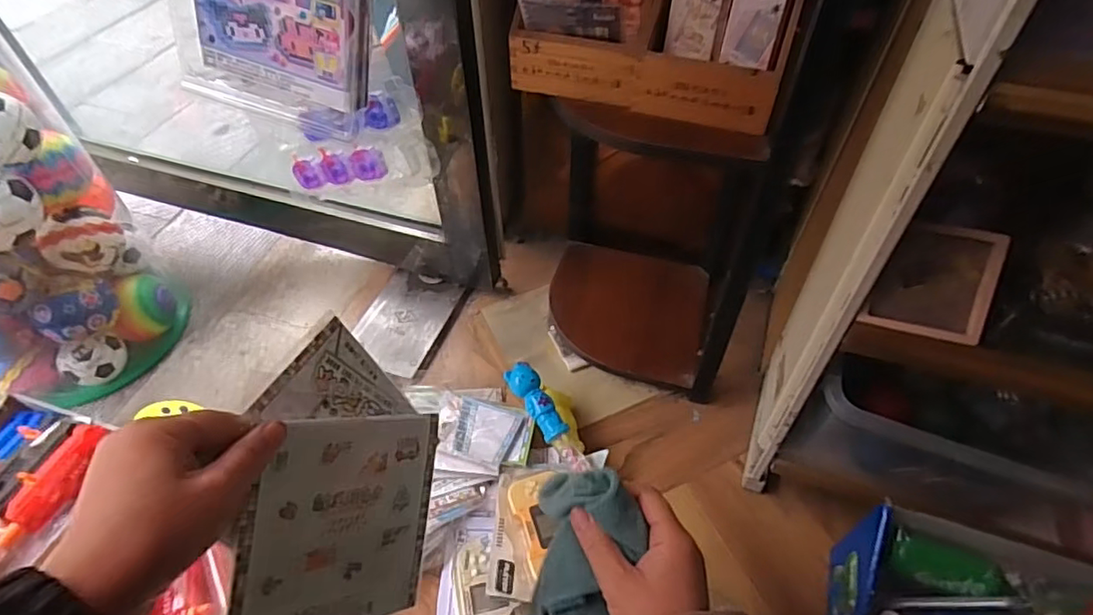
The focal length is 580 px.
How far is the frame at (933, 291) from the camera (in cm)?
47.0
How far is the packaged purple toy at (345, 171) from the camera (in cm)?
82.2
